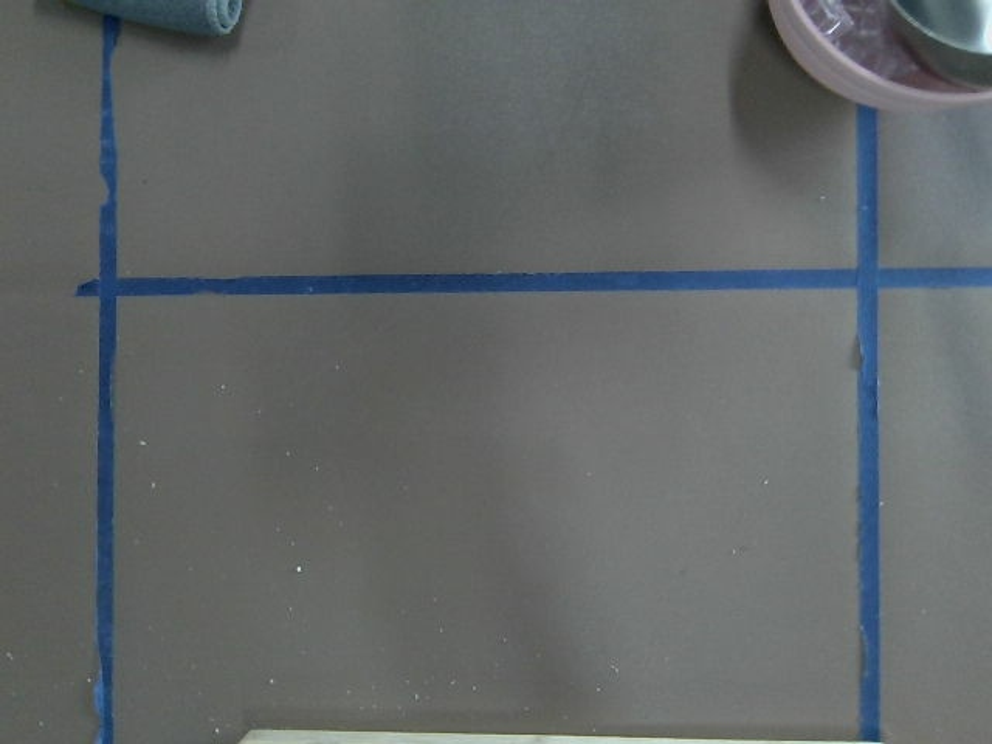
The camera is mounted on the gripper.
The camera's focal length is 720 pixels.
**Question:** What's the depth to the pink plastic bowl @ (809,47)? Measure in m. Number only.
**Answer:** 0.306

